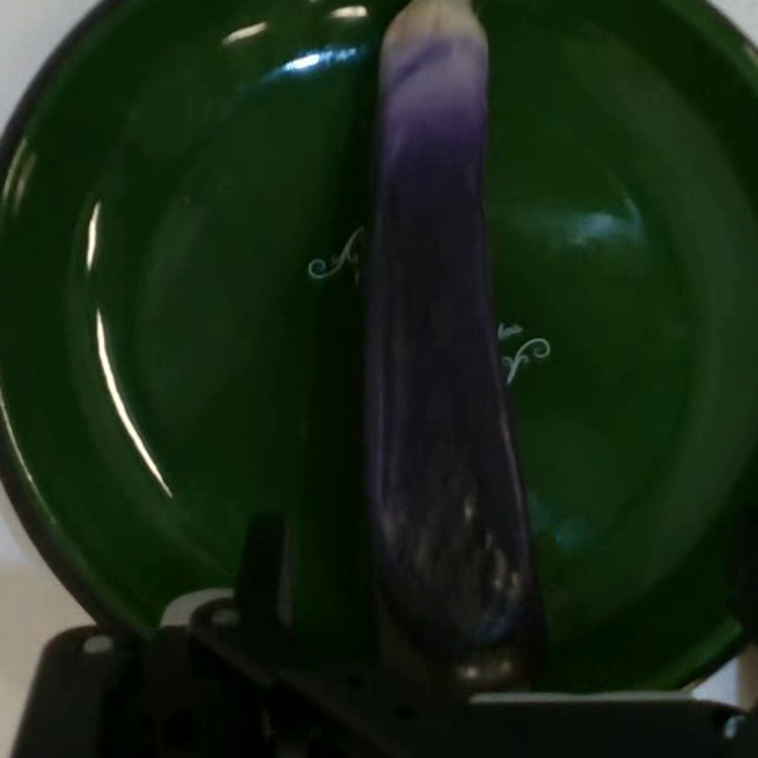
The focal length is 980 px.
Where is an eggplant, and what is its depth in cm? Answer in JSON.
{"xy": [446, 466], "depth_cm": 21.8}
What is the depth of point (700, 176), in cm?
27.7
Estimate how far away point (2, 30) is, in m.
0.291
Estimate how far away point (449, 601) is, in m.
0.209
